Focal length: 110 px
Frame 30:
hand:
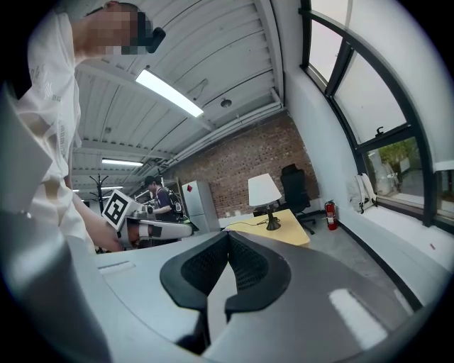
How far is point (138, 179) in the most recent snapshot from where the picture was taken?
About 13ft.
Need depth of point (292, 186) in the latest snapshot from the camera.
About 6ft.
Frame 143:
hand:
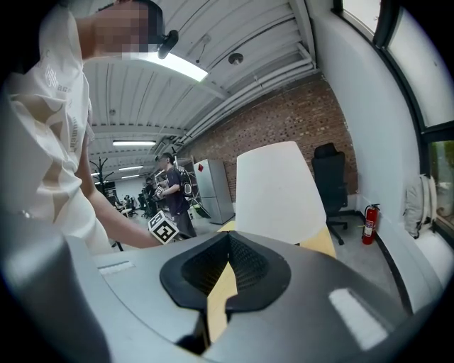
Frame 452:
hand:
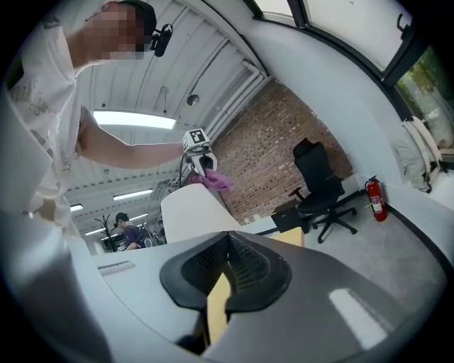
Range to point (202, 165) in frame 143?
About 8ft.
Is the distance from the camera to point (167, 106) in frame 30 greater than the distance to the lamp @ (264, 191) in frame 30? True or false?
True.
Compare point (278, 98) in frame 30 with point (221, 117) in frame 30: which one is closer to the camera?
Point (278, 98) in frame 30.
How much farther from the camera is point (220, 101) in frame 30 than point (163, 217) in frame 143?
6ft.
